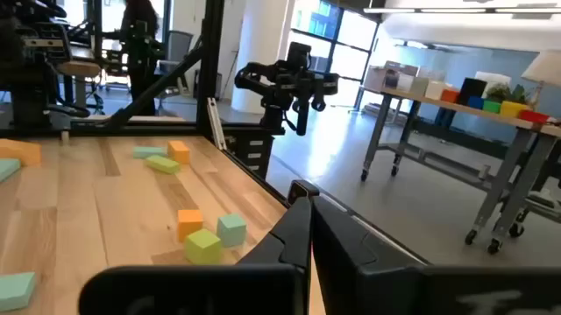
### Suppose the orange block seen at (189,217) is moved to where the light blue block seen at (16,283) now sits. Which way does it go in the image, right or left?
left

### Would moving the light blue cube seen at (230,230) a bit to the right, as the camera sees it, bring it sideways closer to the light blue block seen at (16,283)?
no

### In a depth map where nearer surfaces are rendered brighter, which of the light blue cube seen at (230,230) or the light blue block seen at (16,283) would appear brighter?
the light blue block

### Adding atmospheric haze in post, where far objects fade toward gray, which of the light blue cube seen at (230,230) or the light blue block seen at (16,283) would fade more toward gray?
the light blue cube

